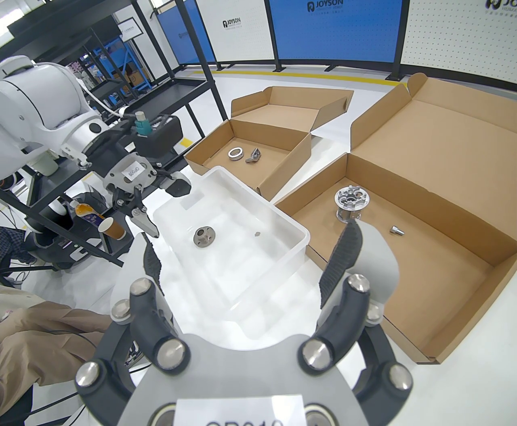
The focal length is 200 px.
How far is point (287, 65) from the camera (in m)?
2.335
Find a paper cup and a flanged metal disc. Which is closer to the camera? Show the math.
Paper cup: at (108, 226), depth ≈ 83.8 cm
Flanged metal disc: at (205, 235), depth ≈ 44.7 cm
Depths: 44.7 < 83.8
Closer to the camera: flanged metal disc
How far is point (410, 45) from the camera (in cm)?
132.7
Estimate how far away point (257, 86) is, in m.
2.264
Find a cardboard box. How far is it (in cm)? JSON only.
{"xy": [273, 120], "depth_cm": 58.6}
